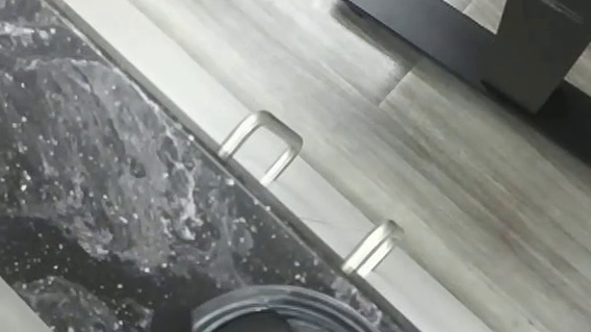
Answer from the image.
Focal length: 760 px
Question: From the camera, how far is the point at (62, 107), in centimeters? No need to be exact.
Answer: ~29 cm

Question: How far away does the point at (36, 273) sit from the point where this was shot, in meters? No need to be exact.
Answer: ~0.28 m

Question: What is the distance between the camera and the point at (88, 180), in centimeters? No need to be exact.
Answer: ~28 cm

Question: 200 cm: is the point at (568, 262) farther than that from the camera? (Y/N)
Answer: N

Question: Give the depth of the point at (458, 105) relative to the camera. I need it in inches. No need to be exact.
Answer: ~41 in

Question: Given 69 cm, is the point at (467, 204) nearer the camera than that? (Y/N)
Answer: N

